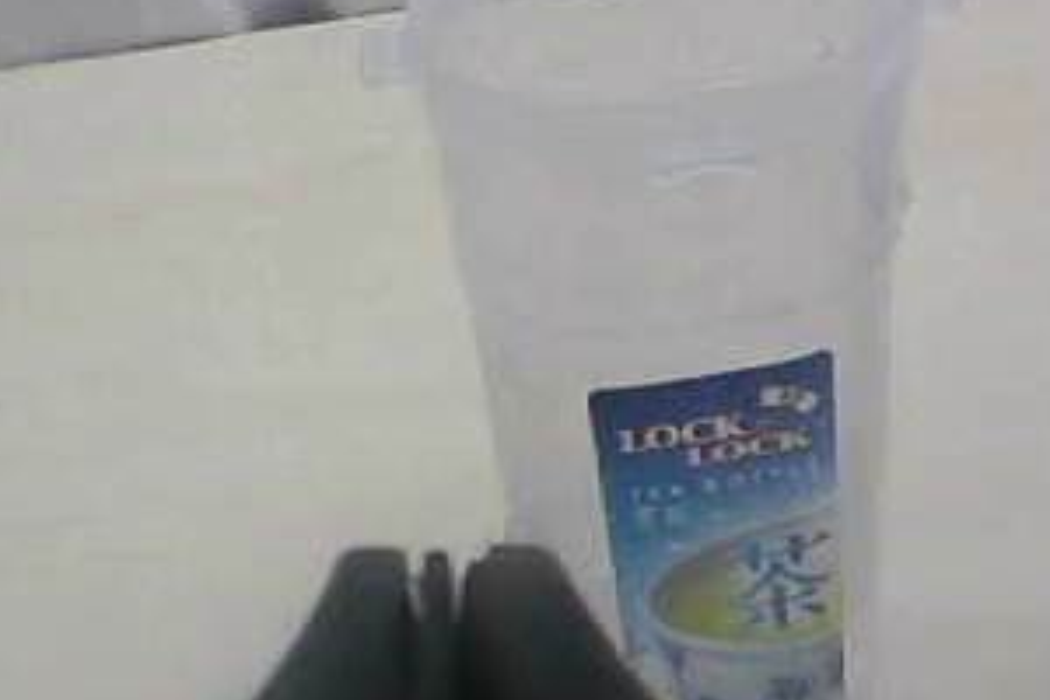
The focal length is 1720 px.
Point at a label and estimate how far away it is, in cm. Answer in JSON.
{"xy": [722, 495], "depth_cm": 27.7}
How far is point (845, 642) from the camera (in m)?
0.308
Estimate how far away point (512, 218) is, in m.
0.253
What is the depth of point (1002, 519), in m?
0.396
